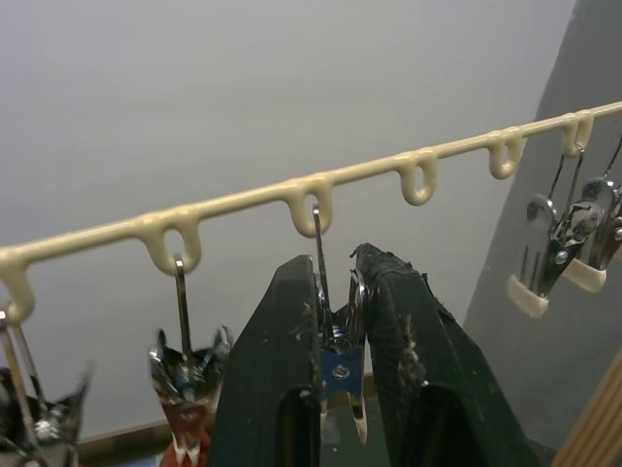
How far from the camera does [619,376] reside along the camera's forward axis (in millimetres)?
374

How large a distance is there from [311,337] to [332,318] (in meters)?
0.03

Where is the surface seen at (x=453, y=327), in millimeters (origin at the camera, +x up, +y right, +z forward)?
(-17, 26, 71)

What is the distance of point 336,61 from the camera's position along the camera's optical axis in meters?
0.71

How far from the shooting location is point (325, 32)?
2.262ft

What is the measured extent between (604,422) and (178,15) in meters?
0.77

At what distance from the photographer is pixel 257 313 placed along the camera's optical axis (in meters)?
0.08

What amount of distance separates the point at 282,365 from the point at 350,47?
0.75 m

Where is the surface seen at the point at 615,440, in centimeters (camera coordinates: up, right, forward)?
(-21.0, 30.8, 39.4)

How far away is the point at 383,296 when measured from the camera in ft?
0.26

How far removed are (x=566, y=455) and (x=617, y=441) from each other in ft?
0.20

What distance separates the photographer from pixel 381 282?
8.2cm

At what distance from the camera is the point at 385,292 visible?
7.9 cm

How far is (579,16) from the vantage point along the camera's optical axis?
76.7 centimetres

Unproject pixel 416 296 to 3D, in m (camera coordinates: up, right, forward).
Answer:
(-0.012, 0.021, 0.076)

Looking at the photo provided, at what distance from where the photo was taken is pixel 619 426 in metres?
0.39
